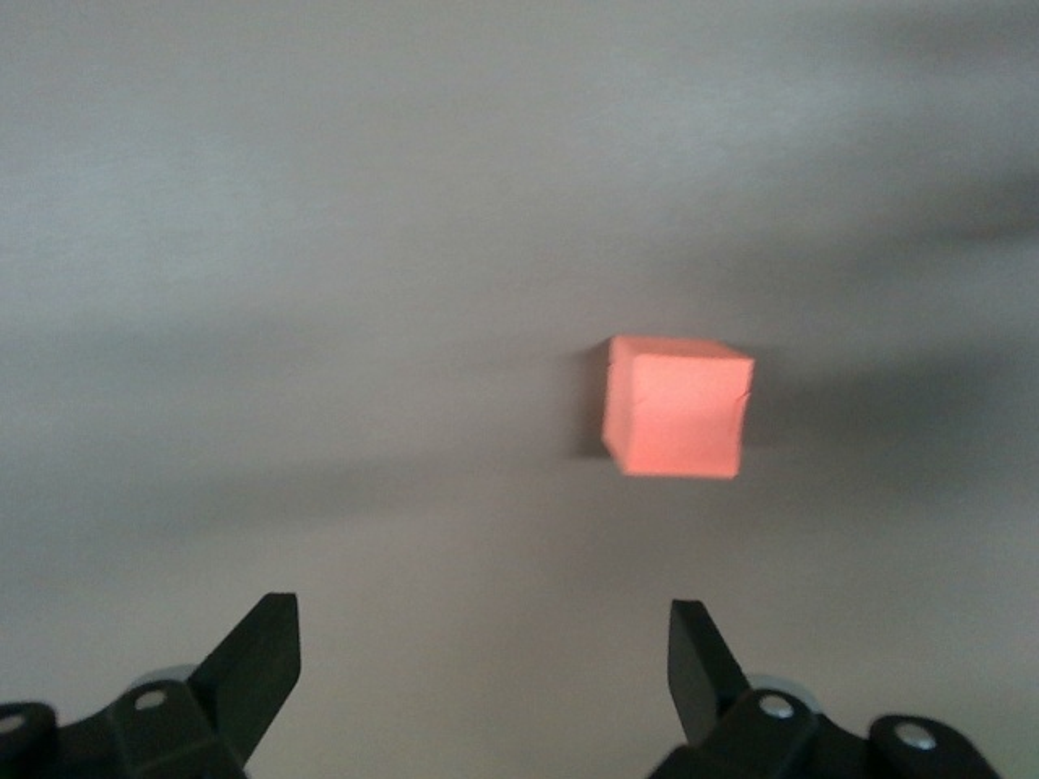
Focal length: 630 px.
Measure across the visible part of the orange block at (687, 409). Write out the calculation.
Physical size ≈ 7.7 cm
Edges: (605, 402), (743, 414)
Size in pixels = sqrt((743 - 605)^2 + (414 - 402)^2) = 139 px
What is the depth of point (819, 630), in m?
0.415
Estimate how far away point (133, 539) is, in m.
0.379
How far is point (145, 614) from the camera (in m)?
0.391
